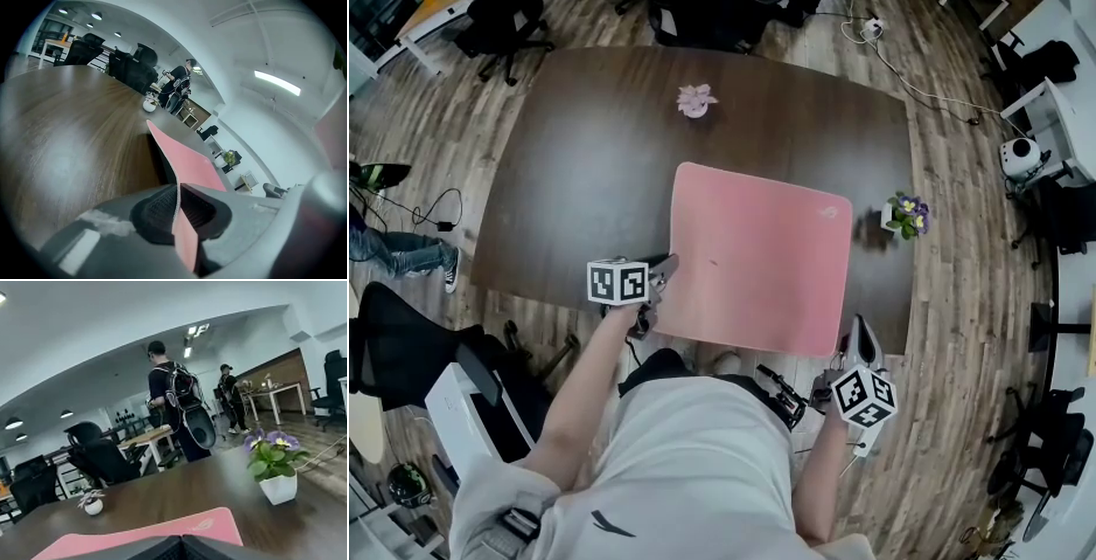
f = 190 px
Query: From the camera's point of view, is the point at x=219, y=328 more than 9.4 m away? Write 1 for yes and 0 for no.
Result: 0
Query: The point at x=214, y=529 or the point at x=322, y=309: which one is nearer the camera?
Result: The point at x=214, y=529
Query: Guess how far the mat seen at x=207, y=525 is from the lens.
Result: 0.35 m
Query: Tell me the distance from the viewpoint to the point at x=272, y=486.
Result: 0.32 m
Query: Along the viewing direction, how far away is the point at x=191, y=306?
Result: 2.62 m
